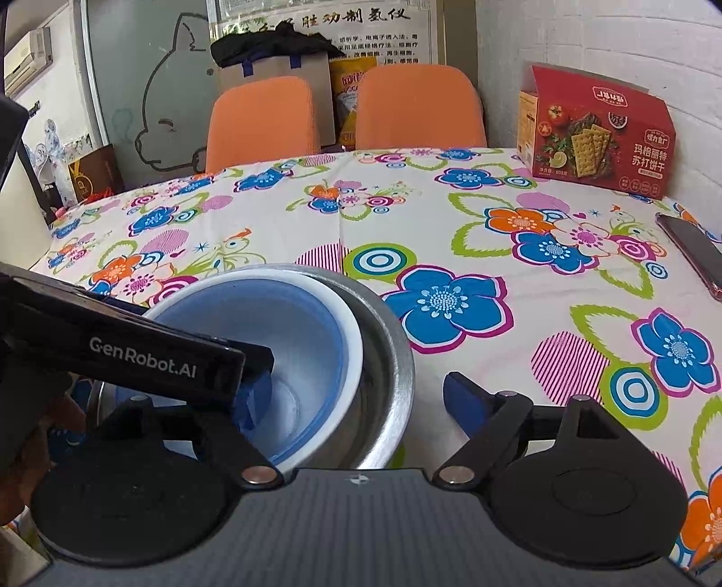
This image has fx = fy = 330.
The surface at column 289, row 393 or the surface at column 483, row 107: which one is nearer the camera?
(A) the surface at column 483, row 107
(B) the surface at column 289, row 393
(B)
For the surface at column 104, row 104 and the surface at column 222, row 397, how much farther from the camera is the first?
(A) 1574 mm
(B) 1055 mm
(B)
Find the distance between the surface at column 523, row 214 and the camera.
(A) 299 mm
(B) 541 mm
(A)
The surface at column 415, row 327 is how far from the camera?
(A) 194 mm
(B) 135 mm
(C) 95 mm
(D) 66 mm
(A)
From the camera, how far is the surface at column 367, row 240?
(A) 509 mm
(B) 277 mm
(B)
